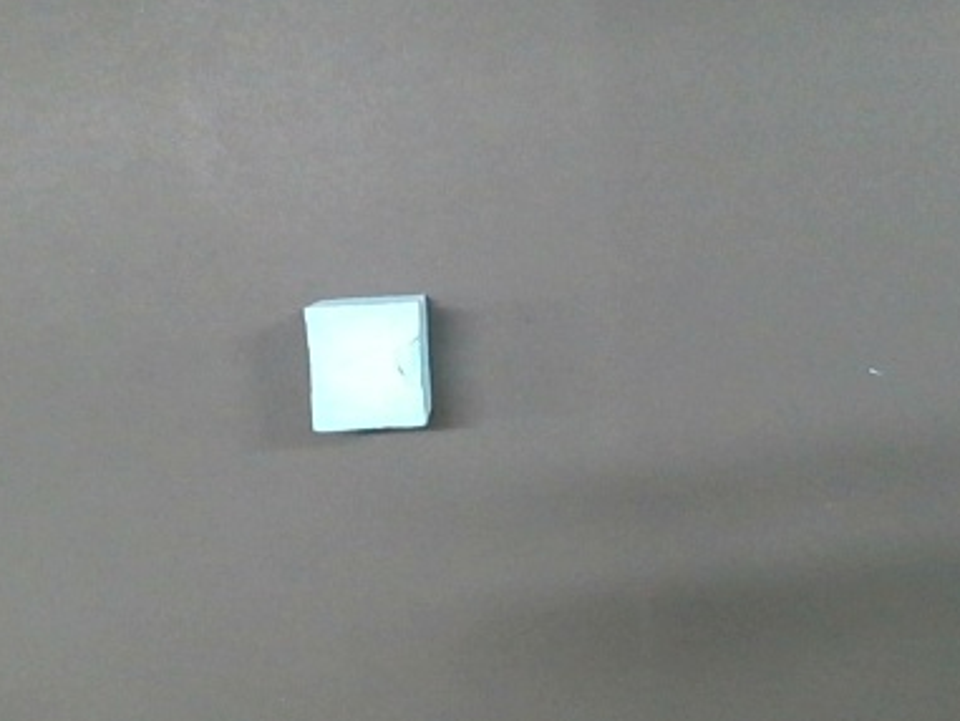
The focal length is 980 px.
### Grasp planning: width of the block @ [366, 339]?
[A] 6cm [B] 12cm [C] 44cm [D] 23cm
[A]

